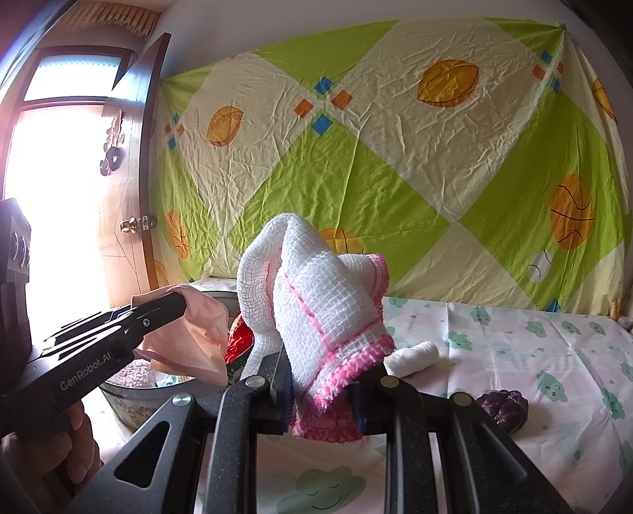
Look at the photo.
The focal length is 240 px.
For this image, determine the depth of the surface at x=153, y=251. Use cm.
Roughly 78.4 centimetres from the viewpoint.
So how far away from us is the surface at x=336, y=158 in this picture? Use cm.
It's roughly 45.0 centimetres from the lens.
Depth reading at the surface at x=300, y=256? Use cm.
Its depth is about 8.7 centimetres.
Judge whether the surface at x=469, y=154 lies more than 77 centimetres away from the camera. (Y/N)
N.
